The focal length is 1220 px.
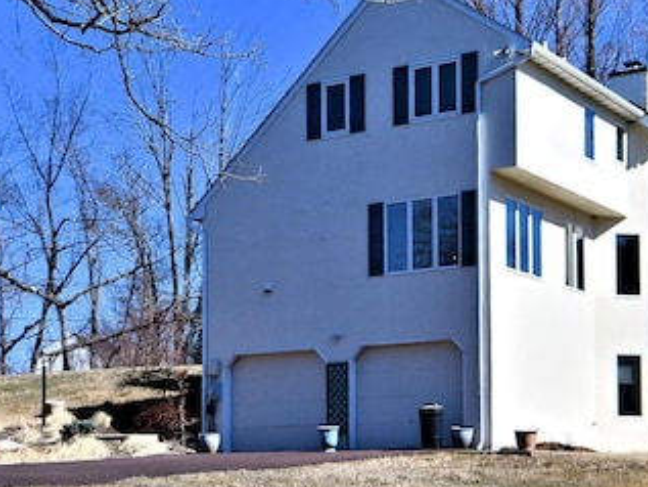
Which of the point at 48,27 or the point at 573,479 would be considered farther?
the point at 573,479

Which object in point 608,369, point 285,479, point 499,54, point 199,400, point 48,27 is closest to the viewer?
point 48,27

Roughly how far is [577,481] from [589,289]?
9795 mm

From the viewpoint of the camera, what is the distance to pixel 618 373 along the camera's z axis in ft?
79.8

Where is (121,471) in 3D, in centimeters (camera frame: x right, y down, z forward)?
(-252, 285, 1545)

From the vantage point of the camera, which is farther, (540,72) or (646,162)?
(646,162)

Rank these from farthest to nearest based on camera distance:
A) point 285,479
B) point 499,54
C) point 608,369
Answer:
point 608,369 > point 499,54 > point 285,479

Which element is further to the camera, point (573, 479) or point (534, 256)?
point (534, 256)

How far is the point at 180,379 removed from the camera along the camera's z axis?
2877cm

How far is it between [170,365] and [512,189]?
620 inches

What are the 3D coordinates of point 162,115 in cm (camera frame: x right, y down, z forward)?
(-108, -86, 842)

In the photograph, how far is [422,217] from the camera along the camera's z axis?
69.4 ft

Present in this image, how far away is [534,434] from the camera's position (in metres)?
19.1

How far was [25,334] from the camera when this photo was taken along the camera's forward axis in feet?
27.2

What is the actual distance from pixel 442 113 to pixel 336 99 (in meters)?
2.44

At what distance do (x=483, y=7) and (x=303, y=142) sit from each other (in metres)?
9.76

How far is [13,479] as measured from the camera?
1407 cm

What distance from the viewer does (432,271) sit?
68.4ft

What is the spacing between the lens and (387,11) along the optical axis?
2234 cm

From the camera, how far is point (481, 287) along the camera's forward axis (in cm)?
2001

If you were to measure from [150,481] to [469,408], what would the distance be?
748cm

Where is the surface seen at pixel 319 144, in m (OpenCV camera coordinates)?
(-0.07, -1.84, 22.82)

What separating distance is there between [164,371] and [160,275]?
3.62 metres
